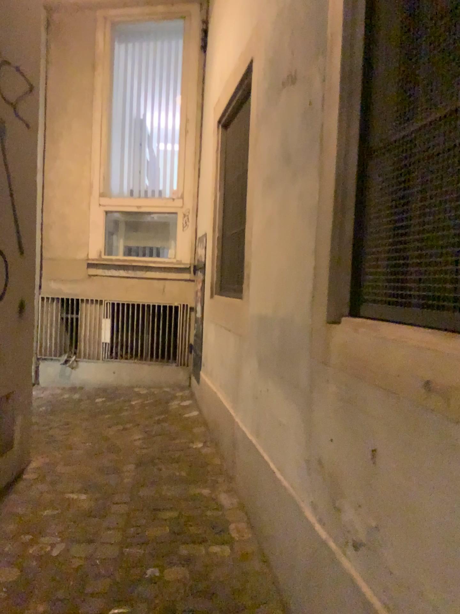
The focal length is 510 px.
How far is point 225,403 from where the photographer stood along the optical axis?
2.98 meters

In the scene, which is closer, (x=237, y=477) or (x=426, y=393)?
(x=426, y=393)

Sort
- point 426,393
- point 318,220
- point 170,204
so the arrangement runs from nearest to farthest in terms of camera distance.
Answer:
point 426,393 → point 318,220 → point 170,204

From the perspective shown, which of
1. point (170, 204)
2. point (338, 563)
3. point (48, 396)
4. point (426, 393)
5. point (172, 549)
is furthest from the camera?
point (170, 204)

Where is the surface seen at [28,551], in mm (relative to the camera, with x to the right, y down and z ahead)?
(-798, 1000, 2021)

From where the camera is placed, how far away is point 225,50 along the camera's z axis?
3.17 meters

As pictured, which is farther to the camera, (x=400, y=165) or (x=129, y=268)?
(x=129, y=268)

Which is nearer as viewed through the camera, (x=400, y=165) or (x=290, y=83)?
(x=400, y=165)

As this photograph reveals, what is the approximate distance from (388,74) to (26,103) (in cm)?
188

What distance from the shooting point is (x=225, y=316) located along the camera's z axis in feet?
10.4

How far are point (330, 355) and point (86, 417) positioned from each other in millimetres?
2835

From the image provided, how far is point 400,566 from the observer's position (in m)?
1.07

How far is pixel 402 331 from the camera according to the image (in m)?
1.14

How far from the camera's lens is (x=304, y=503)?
5.31 feet

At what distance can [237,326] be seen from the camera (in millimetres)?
2785

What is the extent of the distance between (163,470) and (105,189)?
3034 millimetres

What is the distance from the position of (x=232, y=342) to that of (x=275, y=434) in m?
0.94

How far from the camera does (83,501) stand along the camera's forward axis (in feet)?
8.03

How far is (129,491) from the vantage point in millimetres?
2572

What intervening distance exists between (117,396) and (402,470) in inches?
144

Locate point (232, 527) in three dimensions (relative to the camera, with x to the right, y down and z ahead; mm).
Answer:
(15, 1007, 2250)

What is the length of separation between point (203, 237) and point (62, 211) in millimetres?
1743

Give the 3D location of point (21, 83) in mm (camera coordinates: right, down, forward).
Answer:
(-1035, -1078, 2531)
